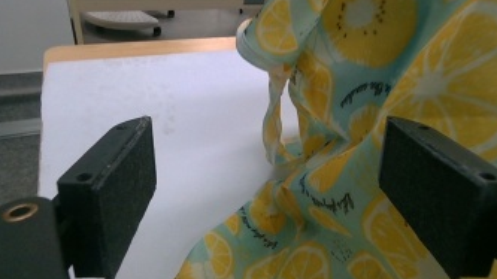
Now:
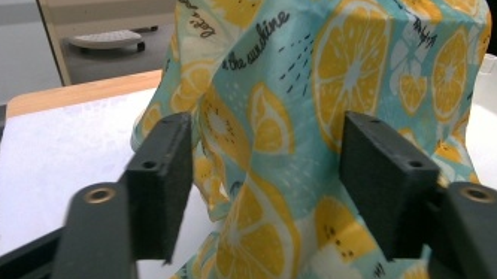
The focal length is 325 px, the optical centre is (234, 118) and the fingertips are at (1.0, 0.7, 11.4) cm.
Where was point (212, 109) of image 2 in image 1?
out of view
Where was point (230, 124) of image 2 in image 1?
[385, 5]
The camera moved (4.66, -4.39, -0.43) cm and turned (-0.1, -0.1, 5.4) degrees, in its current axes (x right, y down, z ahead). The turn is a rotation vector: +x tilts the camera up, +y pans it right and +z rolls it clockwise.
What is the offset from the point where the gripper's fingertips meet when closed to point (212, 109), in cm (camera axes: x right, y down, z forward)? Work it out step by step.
In image 1: out of view, so can't triangulate
Depth ≈ 11.9 cm
Right of the camera = (x - centre x) · depth / focal length = (212 - 234) · 11.9 / 325 = -0.8 cm
Down from the camera = (y - centre y) · depth / focal length = (109 - 118) · 11.9 / 325 = -0.3 cm
Offset = (right, down, depth) - fingertips = (-0.8, -0.3, 11.9) - (1.0, 0.7, 11.4) = (-1.8, -1.0, 0.5) cm
Is that point where the fingertips would close? maybe
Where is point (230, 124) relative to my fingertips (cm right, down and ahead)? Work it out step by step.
In image 1: (385, 5)
Lens distortion: small
Without the rotation = (385, 5) rotated by (0.1, 0.1, -5.4) degrees = (374, -9)
Parallax in x = 374 - 230 = 144 px
Pixels from centre = 374 - 234 = 140 px
Depth = (focal length · move right - pixels from centre · move ahead) / parallax = (325 · 4.66 - 140 · (-0.43)) / 144 = (1514.5 - (-60.2)) / 144 = 1574.7 / 144 = 10.9 cm
Right of the camera = (x - centre x) · depth / focal length = (230 - 234) · 10.9 / 325 = -0.1 cm
Down from the camera = (y - centre y) · depth / focal length = (124 - 118) · 10.9 / 325 = 0.2 cm
Offset = (right, down, depth) - fingertips = (-0.1, 0.2, 10.9) - (1.0, 0.7, 11.4) = (-1.1, -0.5, -0.5) cm
Is that point where the fingertips would close? yes
